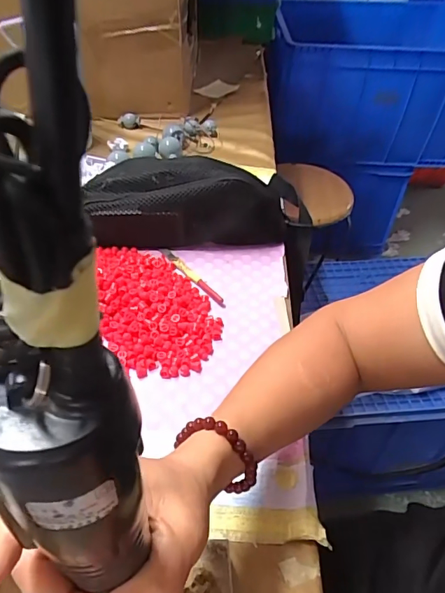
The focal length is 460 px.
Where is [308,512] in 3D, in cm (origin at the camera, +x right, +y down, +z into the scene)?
(6.6, 16.7, 34.9)

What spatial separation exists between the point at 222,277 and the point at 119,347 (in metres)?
0.163

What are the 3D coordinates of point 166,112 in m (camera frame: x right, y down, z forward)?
(-0.110, -0.353, 0.901)

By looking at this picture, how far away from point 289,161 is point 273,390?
126.9cm

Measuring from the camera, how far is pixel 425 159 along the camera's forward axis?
175.5 cm

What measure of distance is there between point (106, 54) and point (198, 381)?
693mm

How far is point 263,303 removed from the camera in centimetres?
52.9

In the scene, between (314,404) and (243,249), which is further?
(243,249)

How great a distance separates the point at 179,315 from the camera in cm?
48.8

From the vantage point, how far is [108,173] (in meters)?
0.618

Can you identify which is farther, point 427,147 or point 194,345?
point 427,147

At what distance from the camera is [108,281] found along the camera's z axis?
503 mm

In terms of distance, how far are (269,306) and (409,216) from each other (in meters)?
2.078

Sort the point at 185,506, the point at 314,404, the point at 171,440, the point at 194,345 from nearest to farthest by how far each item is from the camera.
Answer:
1. the point at 185,506
2. the point at 314,404
3. the point at 171,440
4. the point at 194,345

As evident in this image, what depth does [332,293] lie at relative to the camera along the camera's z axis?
119.3 centimetres

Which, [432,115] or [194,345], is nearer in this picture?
[194,345]

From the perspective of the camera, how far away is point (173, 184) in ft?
1.898

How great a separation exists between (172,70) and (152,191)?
46.6 cm

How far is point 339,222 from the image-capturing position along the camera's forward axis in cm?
126.0

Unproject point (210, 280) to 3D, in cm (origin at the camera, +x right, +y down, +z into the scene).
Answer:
(-1.4, -1.8, 55.0)

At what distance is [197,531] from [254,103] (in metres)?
0.944

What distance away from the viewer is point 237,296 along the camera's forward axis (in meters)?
0.538

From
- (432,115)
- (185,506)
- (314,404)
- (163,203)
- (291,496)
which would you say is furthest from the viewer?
(432,115)
